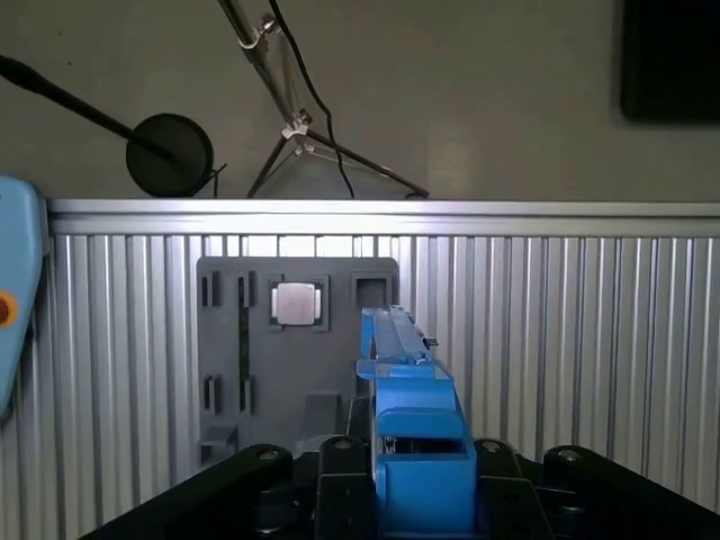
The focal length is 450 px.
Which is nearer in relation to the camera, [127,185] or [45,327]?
[45,327]

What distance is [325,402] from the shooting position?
17.39 inches

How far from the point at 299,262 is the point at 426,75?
3.309 ft

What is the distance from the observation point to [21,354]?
45.7cm

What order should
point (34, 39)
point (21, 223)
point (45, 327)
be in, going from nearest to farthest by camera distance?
point (21, 223)
point (45, 327)
point (34, 39)

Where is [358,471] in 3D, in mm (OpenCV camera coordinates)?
(0, 44, 100)

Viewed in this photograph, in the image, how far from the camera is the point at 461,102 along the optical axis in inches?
49.85

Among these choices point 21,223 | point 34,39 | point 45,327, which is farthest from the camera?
point 34,39

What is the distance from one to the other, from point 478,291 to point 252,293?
0.236 metres

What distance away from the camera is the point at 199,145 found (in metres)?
1.206

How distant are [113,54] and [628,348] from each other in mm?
1404

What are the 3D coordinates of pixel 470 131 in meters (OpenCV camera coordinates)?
(0.318, -0.415, 1.268)

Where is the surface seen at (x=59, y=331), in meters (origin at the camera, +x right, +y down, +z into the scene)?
(-0.313, 0.057, 0.460)

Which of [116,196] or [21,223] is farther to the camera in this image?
[116,196]

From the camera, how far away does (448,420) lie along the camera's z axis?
0.111 metres

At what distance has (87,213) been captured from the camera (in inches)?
18.12

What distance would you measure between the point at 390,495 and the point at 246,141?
125.7 cm

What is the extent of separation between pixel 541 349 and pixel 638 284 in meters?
0.127

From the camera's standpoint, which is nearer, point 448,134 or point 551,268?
point 551,268

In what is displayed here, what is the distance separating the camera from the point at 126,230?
45.8 cm

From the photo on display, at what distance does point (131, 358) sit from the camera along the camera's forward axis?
0.463 m

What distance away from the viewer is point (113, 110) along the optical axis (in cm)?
122.4

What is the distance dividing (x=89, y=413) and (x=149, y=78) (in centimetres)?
107.4
